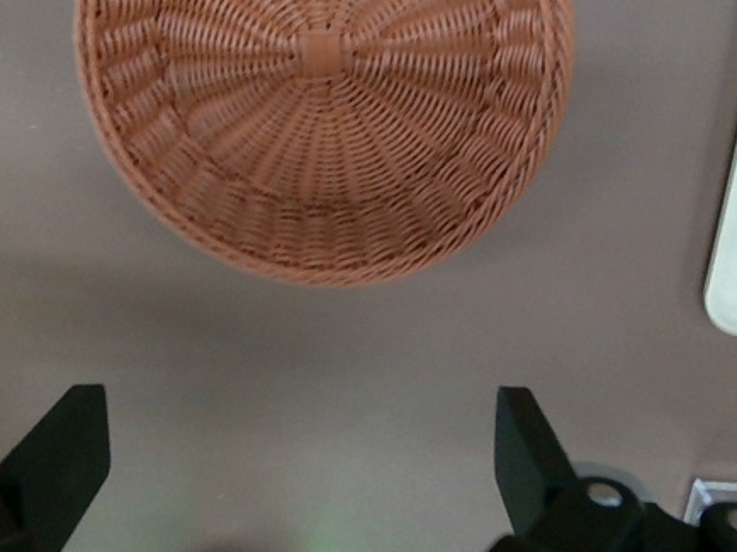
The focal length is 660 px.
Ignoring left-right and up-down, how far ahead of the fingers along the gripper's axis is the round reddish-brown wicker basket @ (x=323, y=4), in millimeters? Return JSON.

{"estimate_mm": 275}

